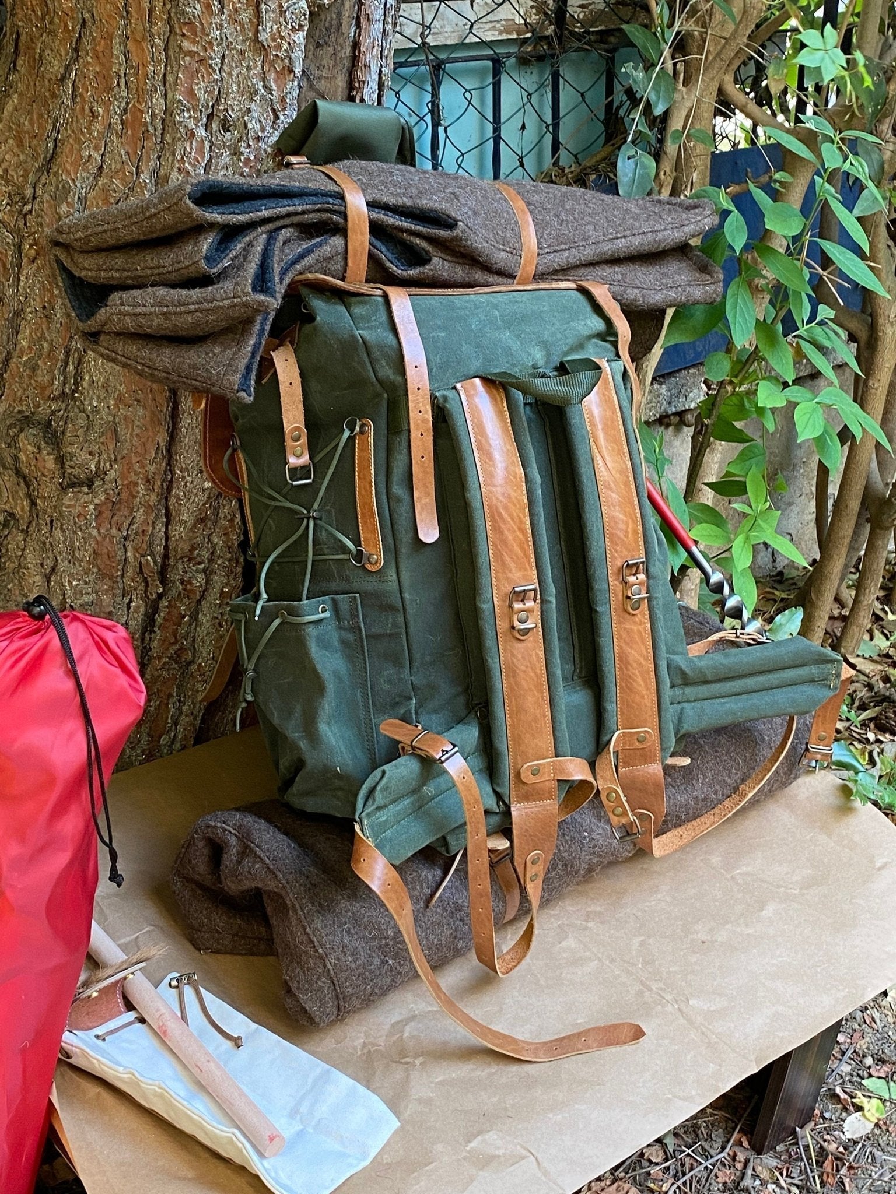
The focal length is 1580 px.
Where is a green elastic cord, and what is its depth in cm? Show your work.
Position in the image: (301, 511)
Opposite edges: (256, 618), (346, 420)
Size in the image = sqrt((346 - 256)^2 + (618 - 420)^2) = 217 px
Physical size: about 19.8 cm
Depth = focal length * physical size / size in the image = 1580 * 19.8 / 217 = 144.2 cm
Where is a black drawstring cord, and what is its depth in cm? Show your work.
Position in the image: (90, 730)
Opposite edges: (46, 599), (121, 882)
Size in the image = sqrt((121 - 46)^2 + (882 - 599)^2) = 293 px
Physical size: about 24.3 cm
Depth = focal length * physical size / size in the image = 1580 * 24.3 / 293 = 131.0 cm
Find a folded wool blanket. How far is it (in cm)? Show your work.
Position in the image: (294, 224)
Opposite edges: (65, 281), (714, 218)
Size in the image = sqrt((714 - 65)^2 + (281 - 218)^2) = 652 px
Physical size: about 55.9 cm
Depth = focal length * physical size / size in the image = 1580 * 55.9 / 652 = 135.5 cm
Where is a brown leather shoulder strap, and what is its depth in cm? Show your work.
Position in the image: (514, 626)
Opposite edges: (490, 382), (533, 912)
Size in the image = sqrt((533 - 490)^2 + (912 - 382)^2) = 532 px
Physical size: about 47.9 cm
Depth = focal length * physical size / size in the image = 1580 * 47.9 / 532 = 142.3 cm
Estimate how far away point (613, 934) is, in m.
1.548
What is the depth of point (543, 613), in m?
1.444
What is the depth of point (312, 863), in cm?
143.0
